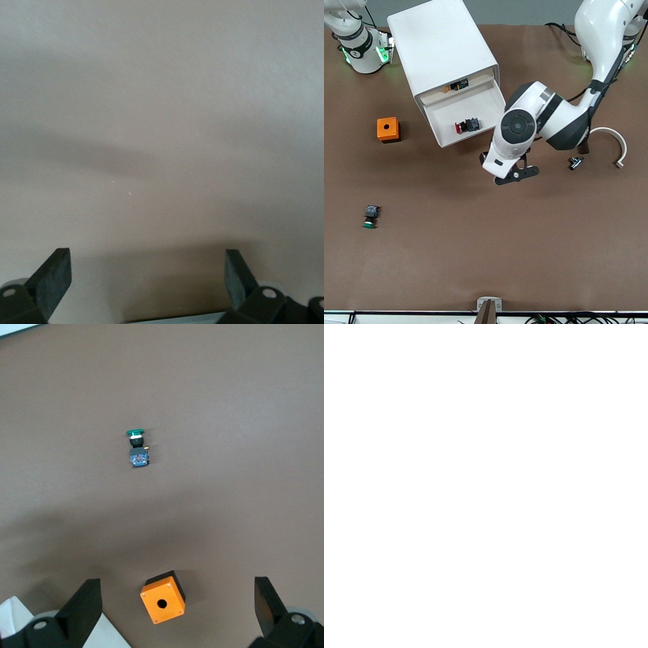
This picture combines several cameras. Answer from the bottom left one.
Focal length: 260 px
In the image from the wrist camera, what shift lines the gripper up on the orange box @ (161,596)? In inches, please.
Move 2.3 inches left and 8.6 inches down to align with the orange box @ (161,596).
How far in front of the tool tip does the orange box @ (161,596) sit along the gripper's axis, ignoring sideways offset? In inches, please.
The orange box @ (161,596): 14.6 inches.
